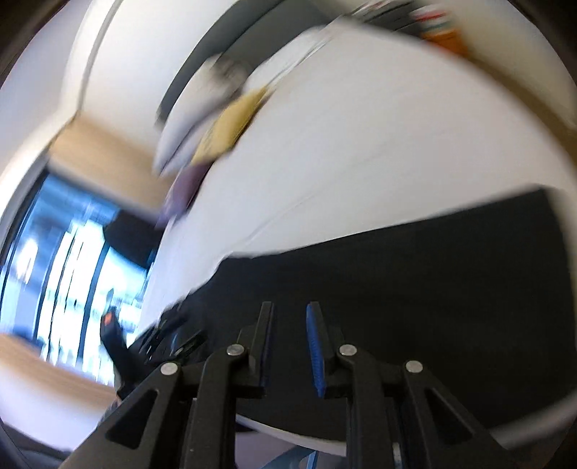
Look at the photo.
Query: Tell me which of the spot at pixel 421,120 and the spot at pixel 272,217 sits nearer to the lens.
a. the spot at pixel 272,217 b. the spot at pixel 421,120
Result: b. the spot at pixel 421,120
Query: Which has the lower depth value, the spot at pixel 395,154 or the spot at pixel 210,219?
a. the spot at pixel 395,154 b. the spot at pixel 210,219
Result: a. the spot at pixel 395,154
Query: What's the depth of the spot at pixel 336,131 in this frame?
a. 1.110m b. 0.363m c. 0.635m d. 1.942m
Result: b. 0.363m
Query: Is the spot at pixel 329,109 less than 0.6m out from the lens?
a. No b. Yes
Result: b. Yes
